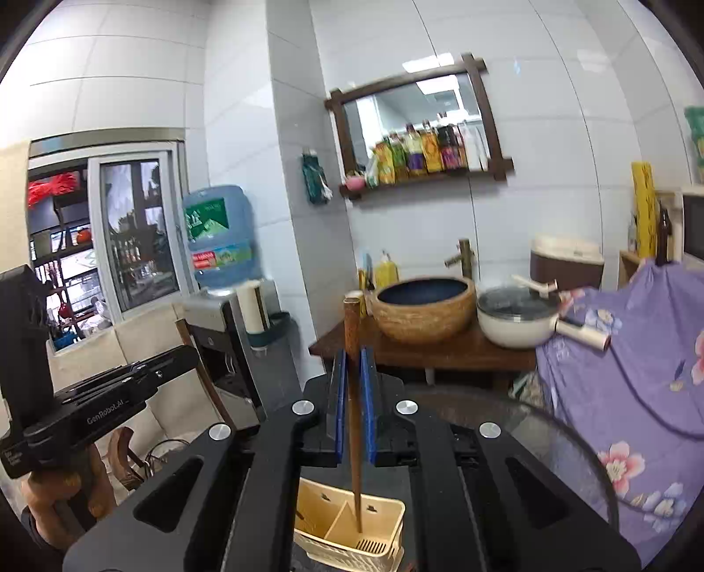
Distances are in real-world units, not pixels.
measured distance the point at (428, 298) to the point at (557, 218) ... 657 mm
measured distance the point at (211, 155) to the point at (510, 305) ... 1414 mm
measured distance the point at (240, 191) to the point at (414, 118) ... 807 mm
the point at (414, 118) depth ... 1016 mm
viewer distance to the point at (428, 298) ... 1062 mm
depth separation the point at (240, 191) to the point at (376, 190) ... 178 mm
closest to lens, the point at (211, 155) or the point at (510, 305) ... The point at (510, 305)
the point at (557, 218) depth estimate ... 845 mm
